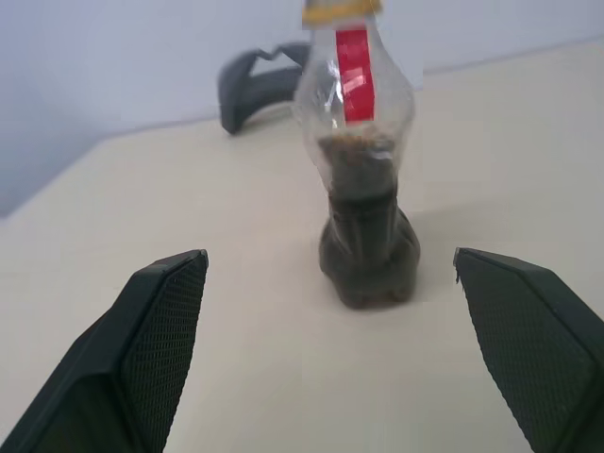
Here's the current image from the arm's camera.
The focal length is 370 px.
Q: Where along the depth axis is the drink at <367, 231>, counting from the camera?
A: 17.5cm
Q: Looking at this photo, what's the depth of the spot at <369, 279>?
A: 18.8cm
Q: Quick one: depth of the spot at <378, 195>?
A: 16.5cm
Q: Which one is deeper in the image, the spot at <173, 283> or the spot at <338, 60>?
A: the spot at <338, 60>
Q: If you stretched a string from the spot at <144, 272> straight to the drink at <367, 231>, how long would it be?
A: 11.6cm
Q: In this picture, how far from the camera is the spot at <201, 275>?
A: 9.9cm
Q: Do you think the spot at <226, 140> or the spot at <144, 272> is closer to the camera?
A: the spot at <144, 272>
